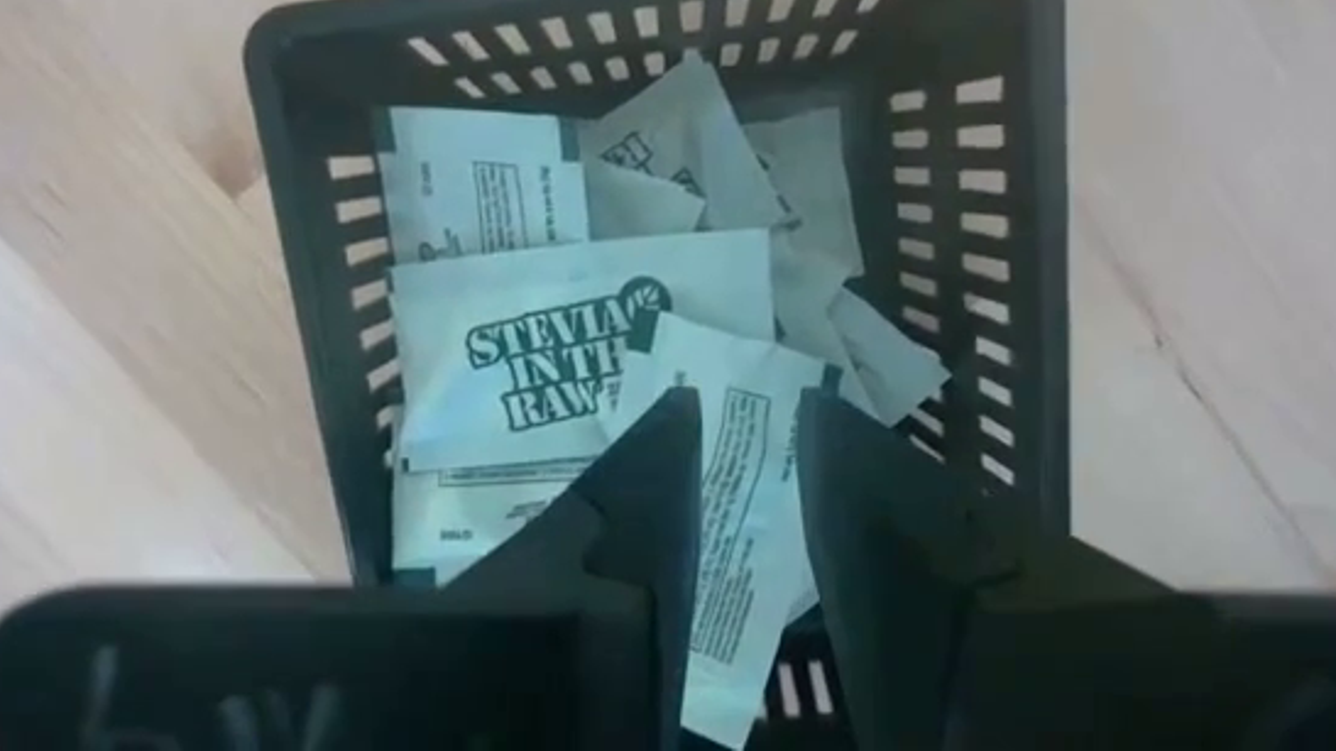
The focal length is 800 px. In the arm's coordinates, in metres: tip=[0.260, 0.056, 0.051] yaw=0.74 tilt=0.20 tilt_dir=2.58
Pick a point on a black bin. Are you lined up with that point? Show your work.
Black bin: at (612, 6)
Spot straight below the gripper: (732, 404)
Offset right in the image ≈ -0.018 m
Offset up in the image ≈ 0.061 m
Image right, in the arm's axes = (cos(yaw), sin(yaw)) = (cos(0.74), sin(0.74)) = (0.738, 0.674)
Image up, in the arm's axes = (-sin(yaw), cos(yaw)) = (-0.674, 0.738)
Move = offset right · image right + offset up · image up = -0.018 · (0.738, 0.674) + 0.061 · (-0.674, 0.738) = (-0.054, 0.033) m
New position = tip + move = (0.260, 0.056) + (-0.054, 0.033) = (0.206, 0.089) m
Length of the move = √((-0.054)² + 0.033²) = 0.063 m
Lined up (within 0.02 m)? 0.063 ≥ 0.02, so no
